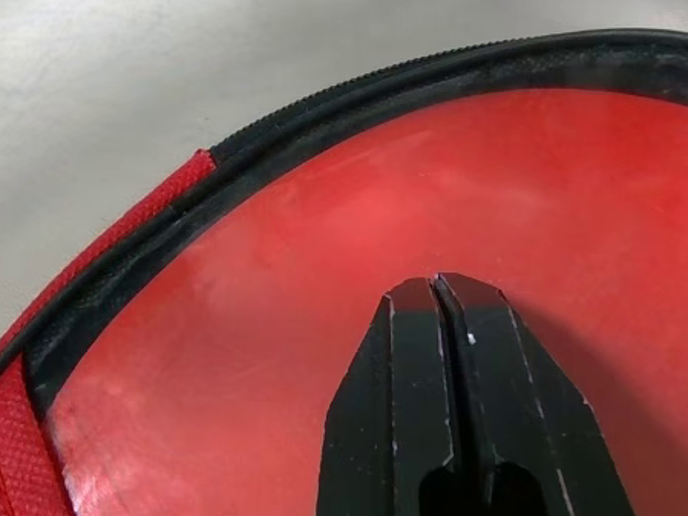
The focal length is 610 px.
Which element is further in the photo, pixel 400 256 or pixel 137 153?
pixel 137 153

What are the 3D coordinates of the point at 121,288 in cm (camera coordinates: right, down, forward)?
(-4.2, 0.6, 11.7)

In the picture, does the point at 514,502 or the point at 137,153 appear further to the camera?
the point at 137,153

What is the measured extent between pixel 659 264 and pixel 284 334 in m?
0.068

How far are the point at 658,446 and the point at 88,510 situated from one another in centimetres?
9.1

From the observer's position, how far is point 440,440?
0.210 feet

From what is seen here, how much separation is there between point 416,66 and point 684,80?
0.056 metres

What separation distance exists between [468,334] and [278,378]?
4.0cm

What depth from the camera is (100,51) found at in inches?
6.75

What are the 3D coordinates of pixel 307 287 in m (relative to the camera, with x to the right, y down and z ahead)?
(-0.007, 0.005, 0.113)

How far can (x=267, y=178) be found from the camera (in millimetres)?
124

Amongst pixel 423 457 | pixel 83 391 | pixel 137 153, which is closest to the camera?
pixel 423 457

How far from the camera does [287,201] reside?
121mm

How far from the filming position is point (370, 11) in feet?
0.531

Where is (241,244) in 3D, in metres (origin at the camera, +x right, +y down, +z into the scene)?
(-0.020, -0.003, 0.118)

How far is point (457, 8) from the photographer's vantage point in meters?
0.153

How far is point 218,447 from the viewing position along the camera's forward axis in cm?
10.2

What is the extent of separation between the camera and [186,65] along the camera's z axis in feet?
0.541

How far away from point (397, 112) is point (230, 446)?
7.4cm

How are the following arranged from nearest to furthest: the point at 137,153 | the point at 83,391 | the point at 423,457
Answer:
the point at 423,457, the point at 83,391, the point at 137,153

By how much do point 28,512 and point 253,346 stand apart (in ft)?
0.142

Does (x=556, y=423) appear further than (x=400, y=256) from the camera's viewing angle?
No

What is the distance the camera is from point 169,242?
121 mm
